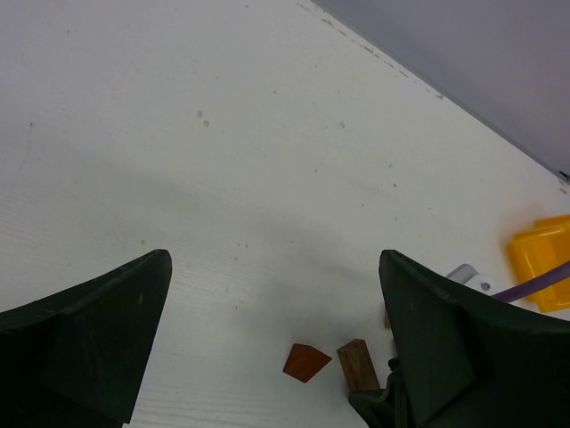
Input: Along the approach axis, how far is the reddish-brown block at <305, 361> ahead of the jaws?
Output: Around 38 mm to go.
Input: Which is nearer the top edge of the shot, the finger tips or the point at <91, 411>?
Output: The finger tips are nearer the top of the shot than the point at <91, 411>.
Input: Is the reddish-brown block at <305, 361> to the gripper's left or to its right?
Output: Right, that's it.
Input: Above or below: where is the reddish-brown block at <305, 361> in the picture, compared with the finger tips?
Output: In the picture, the reddish-brown block at <305, 361> is below the finger tips.
